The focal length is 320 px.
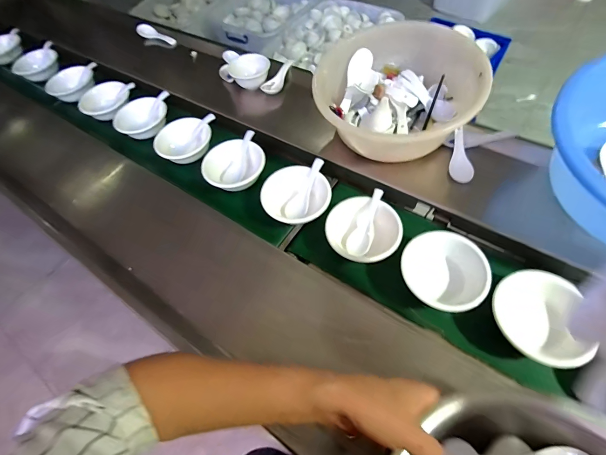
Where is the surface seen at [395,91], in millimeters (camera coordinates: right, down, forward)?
(163, -241, 568)

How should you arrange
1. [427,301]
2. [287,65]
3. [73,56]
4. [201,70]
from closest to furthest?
[427,301], [287,65], [73,56], [201,70]

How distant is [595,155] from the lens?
0.489 m

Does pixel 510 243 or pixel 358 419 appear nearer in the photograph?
pixel 358 419

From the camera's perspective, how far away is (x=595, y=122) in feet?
1.594

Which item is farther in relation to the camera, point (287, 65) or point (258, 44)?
point (258, 44)

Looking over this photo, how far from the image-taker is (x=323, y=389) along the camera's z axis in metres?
0.266

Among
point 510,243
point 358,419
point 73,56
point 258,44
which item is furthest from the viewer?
point 258,44

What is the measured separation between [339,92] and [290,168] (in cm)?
17.9

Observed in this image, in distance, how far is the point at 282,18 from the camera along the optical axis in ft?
6.387

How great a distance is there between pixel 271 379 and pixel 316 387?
43 mm

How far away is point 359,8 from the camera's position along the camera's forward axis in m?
1.802

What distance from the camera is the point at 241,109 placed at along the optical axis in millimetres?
723

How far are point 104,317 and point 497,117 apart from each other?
87.61 inches

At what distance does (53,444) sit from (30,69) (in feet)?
3.551

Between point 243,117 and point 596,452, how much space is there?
0.739 metres

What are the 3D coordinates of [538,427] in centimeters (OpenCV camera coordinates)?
(23.6, 20.1, 32.2)

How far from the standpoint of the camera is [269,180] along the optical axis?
0.556 m

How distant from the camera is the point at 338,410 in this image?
0.264 meters

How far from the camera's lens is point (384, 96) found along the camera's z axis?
0.568 metres

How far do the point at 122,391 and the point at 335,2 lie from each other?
214.2 centimetres

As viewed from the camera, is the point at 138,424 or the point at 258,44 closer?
the point at 138,424

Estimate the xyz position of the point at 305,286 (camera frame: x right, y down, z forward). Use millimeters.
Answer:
(3, 86, 463)
